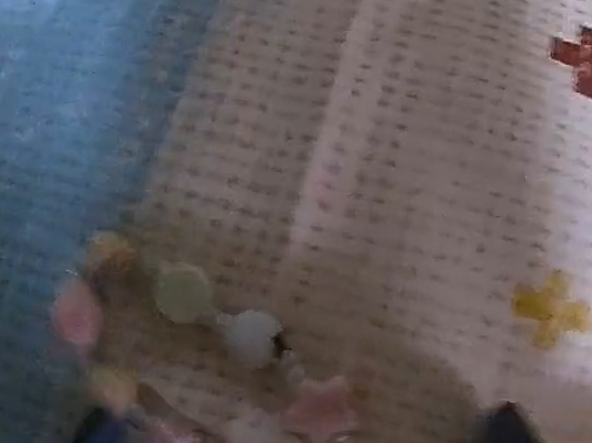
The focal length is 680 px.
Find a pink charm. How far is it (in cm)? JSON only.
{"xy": [318, 414], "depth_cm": 11.8}
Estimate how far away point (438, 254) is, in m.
0.128
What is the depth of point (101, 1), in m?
0.143
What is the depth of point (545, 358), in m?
0.123
